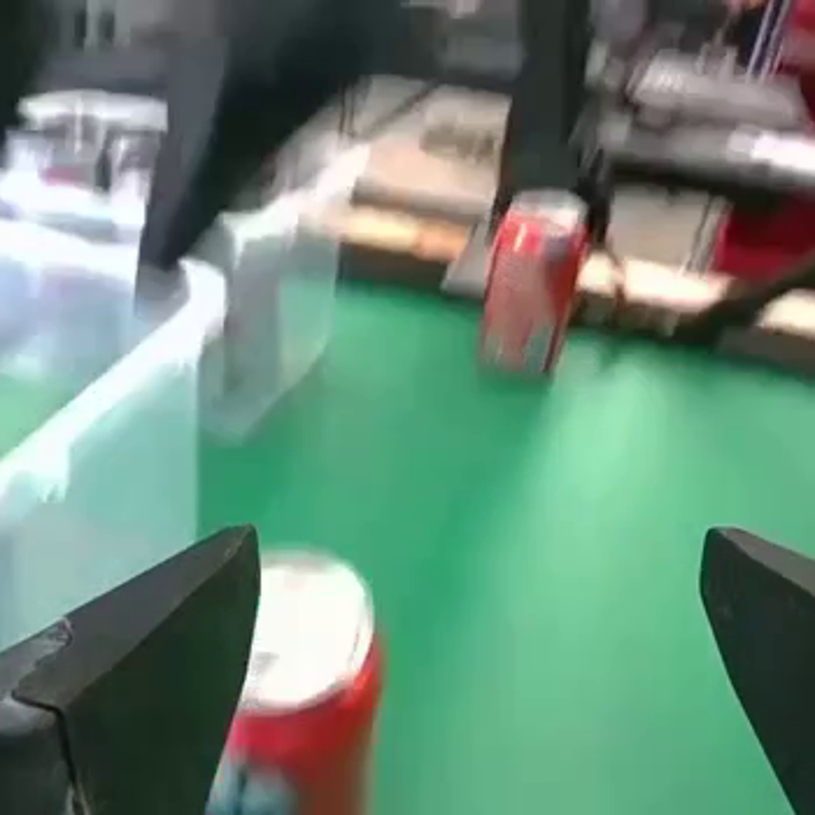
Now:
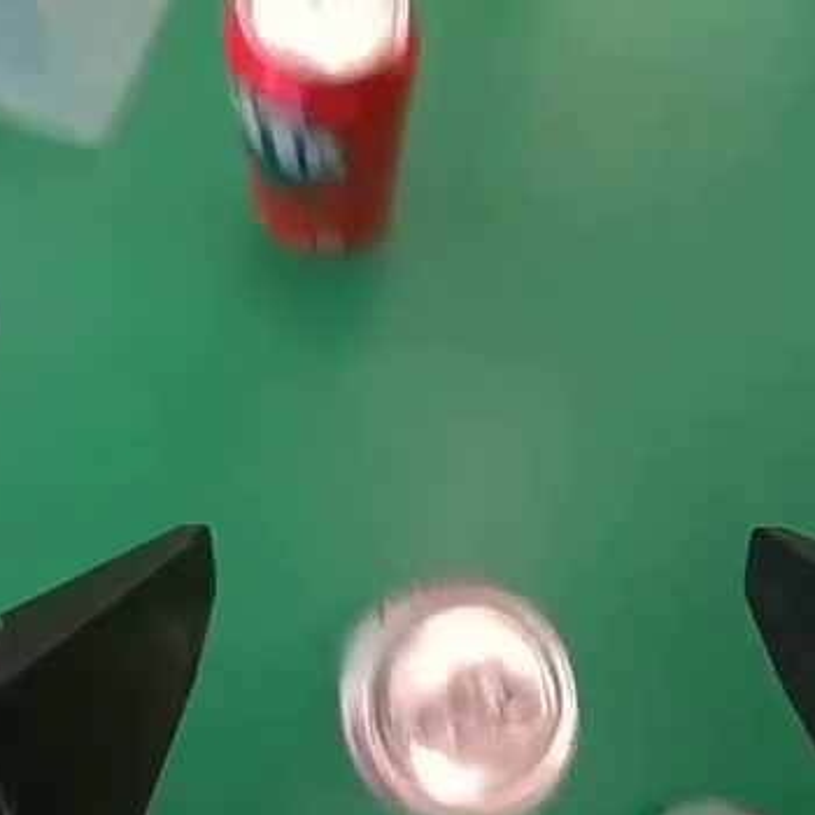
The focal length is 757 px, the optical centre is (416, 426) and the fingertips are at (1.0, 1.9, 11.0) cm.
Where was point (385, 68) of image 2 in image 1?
[340, 695]
